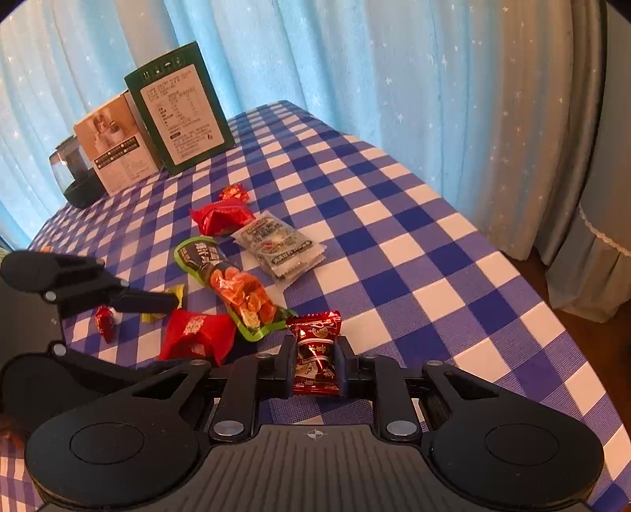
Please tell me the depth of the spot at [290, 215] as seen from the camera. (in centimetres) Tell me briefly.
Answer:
The spot at [290, 215] lies at roughly 29.1 centimetres from the camera.
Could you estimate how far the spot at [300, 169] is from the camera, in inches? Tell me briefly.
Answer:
Looking through the camera, the spot at [300, 169] is about 13.8 inches away.
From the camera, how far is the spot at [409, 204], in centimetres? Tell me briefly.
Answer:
In camera coordinates, the spot at [409, 204] has a depth of 26.1 centimetres.
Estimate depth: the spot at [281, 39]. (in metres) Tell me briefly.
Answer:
The distance between the lens and the spot at [281, 39] is 0.543 metres.
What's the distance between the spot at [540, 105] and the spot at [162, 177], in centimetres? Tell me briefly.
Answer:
The distance from the spot at [540, 105] to the spot at [162, 177] is 105.4 centimetres.
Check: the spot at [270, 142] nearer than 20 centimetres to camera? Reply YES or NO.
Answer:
NO
